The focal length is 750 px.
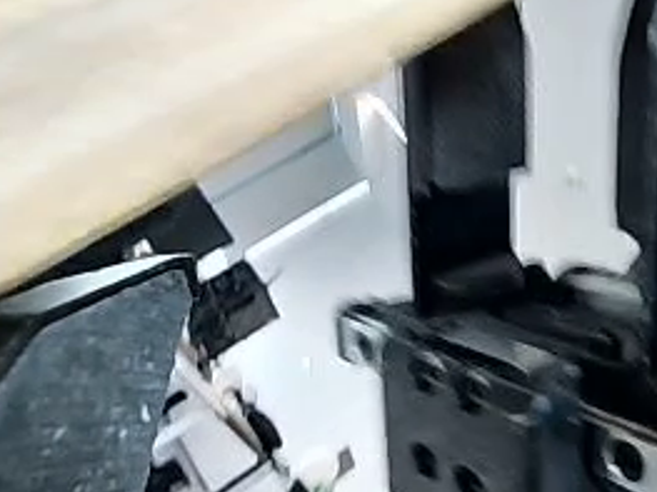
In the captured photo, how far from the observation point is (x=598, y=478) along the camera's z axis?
0.122 metres

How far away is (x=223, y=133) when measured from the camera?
0.316 feet

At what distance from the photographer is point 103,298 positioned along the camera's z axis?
8.3 cm

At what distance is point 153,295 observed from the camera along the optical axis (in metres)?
0.092

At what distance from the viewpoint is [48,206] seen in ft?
0.299

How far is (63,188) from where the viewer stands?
3.60 inches

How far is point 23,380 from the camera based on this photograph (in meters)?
0.070

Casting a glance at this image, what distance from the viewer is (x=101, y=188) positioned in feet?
0.306

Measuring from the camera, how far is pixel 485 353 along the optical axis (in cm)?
13.4
